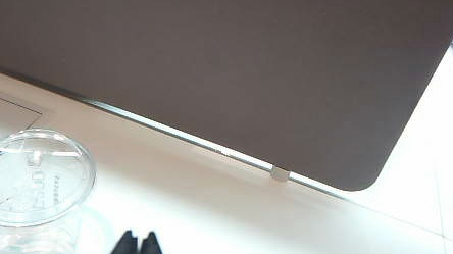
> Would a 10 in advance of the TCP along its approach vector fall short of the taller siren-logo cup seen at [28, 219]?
No.
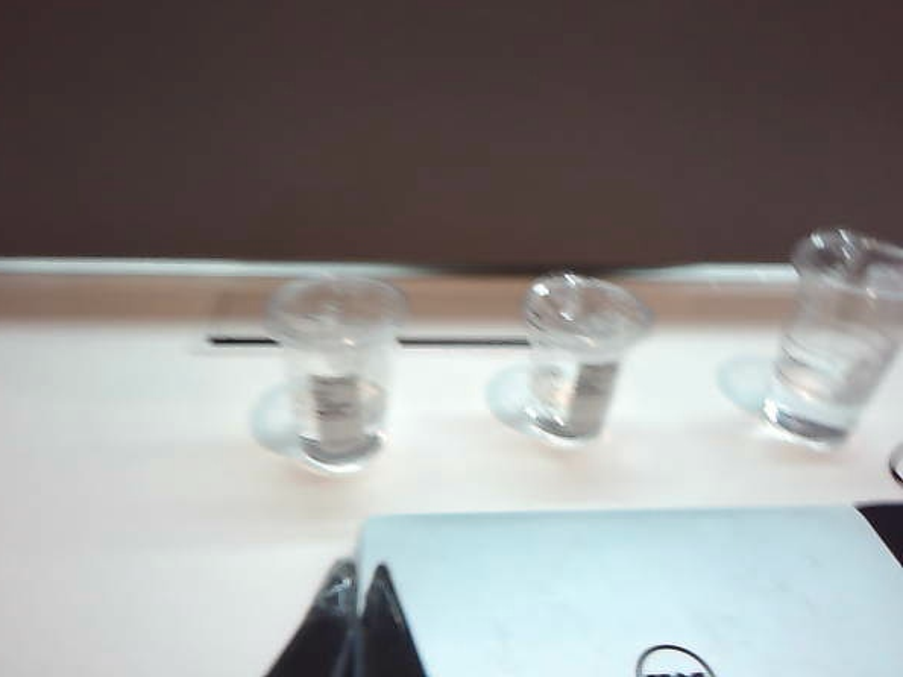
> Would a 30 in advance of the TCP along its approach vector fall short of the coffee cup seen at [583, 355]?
No.
